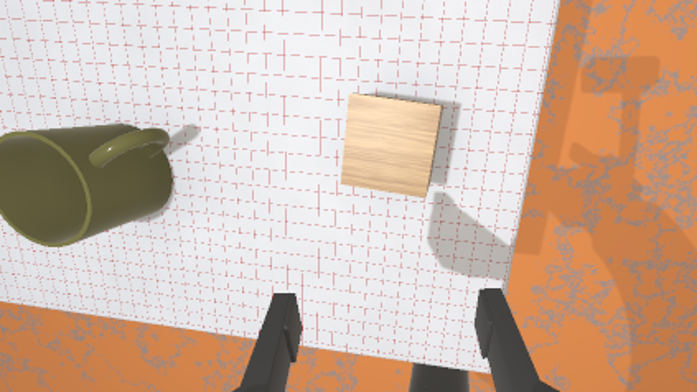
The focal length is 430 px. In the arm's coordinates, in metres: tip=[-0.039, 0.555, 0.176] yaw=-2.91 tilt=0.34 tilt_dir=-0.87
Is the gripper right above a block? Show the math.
Block: pixel (391, 144)
Spot straight below the gripper: (425, 191)
Gap right in the image ~ -0.018 m
Gap up in the image ~ 0.041 m
Image right, in the arm's axes = (cos(yaw), sin(yaw)) = (cos(-2.91), sin(-2.91)) = (-0.973, -0.230)
Image up, in the arm's axes = (-sin(yaw), cos(yaw)) = (0.230, -0.973)
Move = gap right * image right + gap up * image up = -0.018 * (-0.973, -0.230) + 0.041 * (0.230, -0.973) = (0.027, -0.036) m
Target = tip + move = (-0.039, 0.555) + (0.027, -0.036) = (-0.012, 0.519) m
Distance to move = sqrt(0.027**2 + (-0.036)**2) = 0.045 m
Lined up (within 0.02 m)? 0.045 >= 0.02, so no
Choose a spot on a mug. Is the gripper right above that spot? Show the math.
Mug: pixel (56, 192)
Spot straight below the gripper: (425, 191)
Gap right in the image ~ -0.285 m
Gap up in the image ~ 0.007 m
Image right, in the arm's axes = (cos(yaw), sin(yaw)) = (cos(-2.91), sin(-2.91)) = (-0.973, -0.230)
Image up, in the arm's axes = (-sin(yaw), cos(yaw)) = (0.230, -0.973)
Move = gap right * image right + gap up * image up = -0.285 * (-0.973, -0.230) + 0.007 * (0.230, -0.973) = (0.279, 0.059) m
Target = tip + move = (-0.039, 0.555) + (0.279, 0.059) = (0.240, 0.614) m
Distance to move = sqrt(0.279**2 + 0.059**2) = 0.285 m
Lined up (within 0.02 m)? 0.285 >= 0.02, so no
